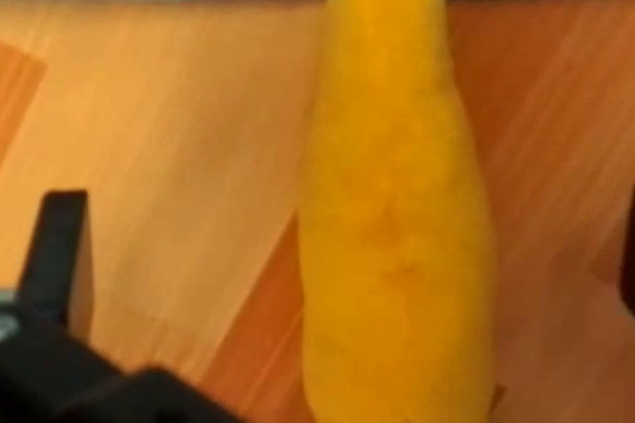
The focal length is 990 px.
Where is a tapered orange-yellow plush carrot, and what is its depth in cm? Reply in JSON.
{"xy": [395, 237], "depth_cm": 17.3}
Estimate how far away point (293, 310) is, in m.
0.22
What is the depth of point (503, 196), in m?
0.21
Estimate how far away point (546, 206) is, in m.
0.21
